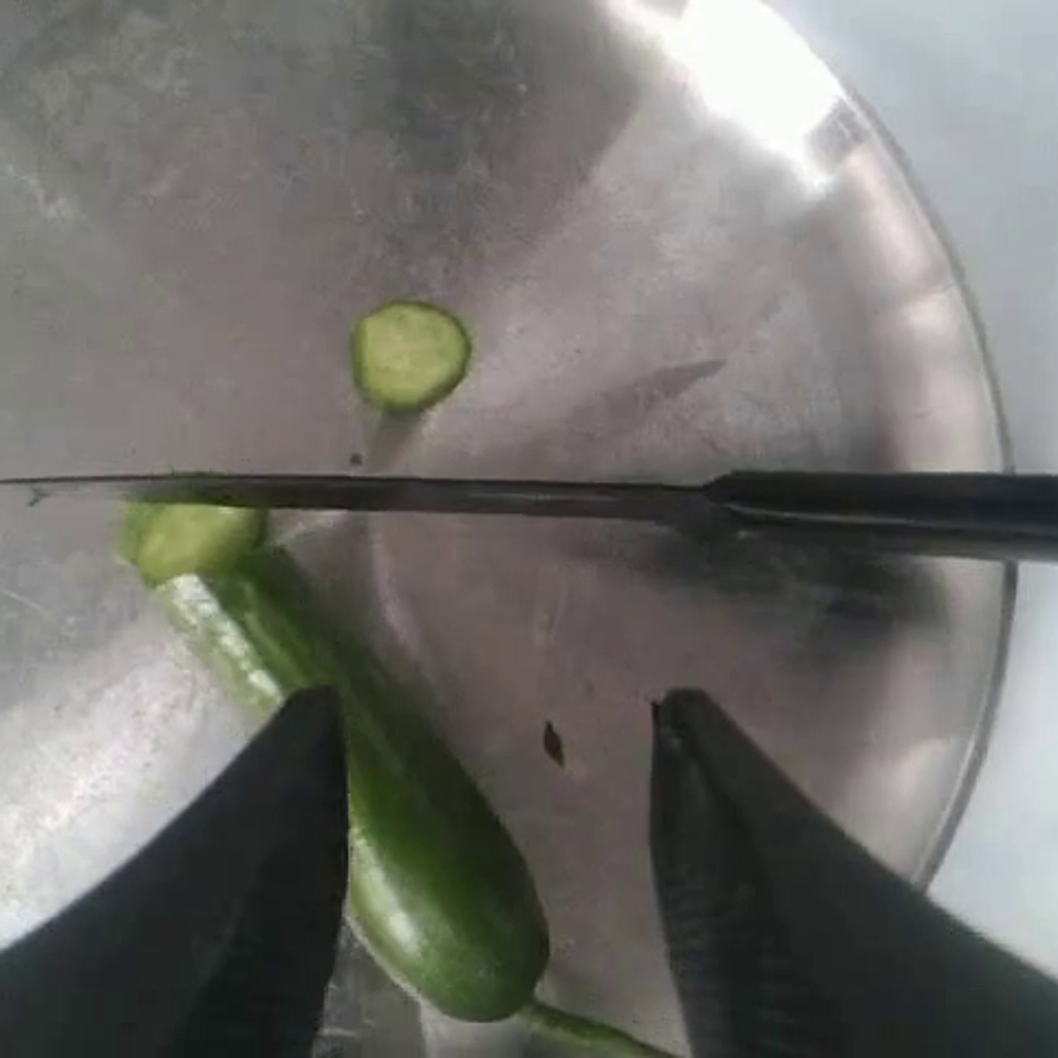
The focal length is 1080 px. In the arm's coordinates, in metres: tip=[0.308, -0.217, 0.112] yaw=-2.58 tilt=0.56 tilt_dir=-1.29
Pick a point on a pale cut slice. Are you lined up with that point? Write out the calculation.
Pale cut slice: pixel (411, 351)
Going straight down, the gripper lands at: (426, 736)
Gap right in the image: about -0.003 m
Gap up in the image: about 0.073 m
Image right, in the arm's axes = (cos(yaw), sin(yaw)) = (cos(-2.58), sin(-2.58)) = (-0.846, -0.533)
Image up, in the arm's axes = (-sin(yaw), cos(yaw)) = (0.533, -0.846)
Move = gap right * image right + gap up * image up = -0.003 * (-0.846, -0.533) + 0.073 * (0.533, -0.846) = (0.041, -0.060) m
New position = tip + move = (0.308, -0.217) + (0.041, -0.060) = (0.349, -0.277) m
Length of the move = sqrt(0.041^2 + (-0.060)^2) = 0.073 m
Lined up (within 0.02 m)? 0.073 >= 0.02, so no
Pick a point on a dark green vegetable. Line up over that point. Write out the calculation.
Dark green vegetable: pixel (415, 827)
Going straight down, the gripper lands at: (426, 736)
Gap right in the image: about -0.004 m
Gap up in the image: about -0.013 m
Image right, in the arm's axes = (cos(yaw), sin(yaw)) = (cos(-2.58), sin(-2.58)) = (-0.846, -0.533)
Image up, in the arm's axes = (-sin(yaw), cos(yaw)) = (0.533, -0.846)
Move = gap right * image right + gap up * image up = -0.004 * (-0.846, -0.533) + (-0.013) * (0.533, -0.846) = (-0.004, 0.013) m
New position = tip + move = (0.308, -0.217) + (-0.004, 0.013) = (0.304, -0.204) m
Length of the move = sqrt((-0.004)^2 + 0.013^2) = 0.014 m
Already lined up (within 0.02 m)? 0.014 < 0.02, so yes
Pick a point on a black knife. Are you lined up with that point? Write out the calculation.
Black knife: pixel (384, 494)
Going straight down, the gripper lands at: (426, 736)
Gap right in the image: about -0.007 m
Gap up in the image: about 0.045 m
Image right, in the arm's axes = (cos(yaw), sin(yaw)) = (cos(-2.58), sin(-2.58)) = (-0.846, -0.533)
Image up, in the arm's axes = (-sin(yaw), cos(yaw)) = (0.533, -0.846)
Move = gap right * image right + gap up * image up = -0.007 * (-0.846, -0.533) + 0.045 * (0.533, -0.846) = (0.030, -0.034) m
New position = tip + move = (0.308, -0.217) + (0.030, -0.034) = (0.338, -0.251) m
Length of the move = sqrt(0.030^2 + (-0.034)^2) = 0.045 m
Lined up (within 0.02 m)? 0.045 >= 0.02, so no
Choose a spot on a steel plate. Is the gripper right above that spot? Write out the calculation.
Steel plate: pixel (823, 243)
Going straight down, the gripper lands at: (426, 736)
Gap right in the image: about 0.084 m
Gap up in the image: about 0.100 m
Image right, in the arm's axes = (cos(yaw), sin(yaw)) = (cos(-2.58), sin(-2.58)) = (-0.846, -0.533)
Image up, in the arm's axes = (-sin(yaw), cos(yaw)) = (0.533, -0.846)
Move = gap right * image right + gap up * image up = 0.084 * (-0.846, -0.533) + 0.100 * (0.533, -0.846) = (-0.018, -0.129) m
New position = tip + move = (0.308, -0.217) + (-0.018, -0.129) = (0.290, -0.346) m
Length of the move = sqrt((-0.018)^2 + (-0.129)^2) = 0.130 m
Lined up (within 0.02 m)? 0.130 >= 0.02, so no
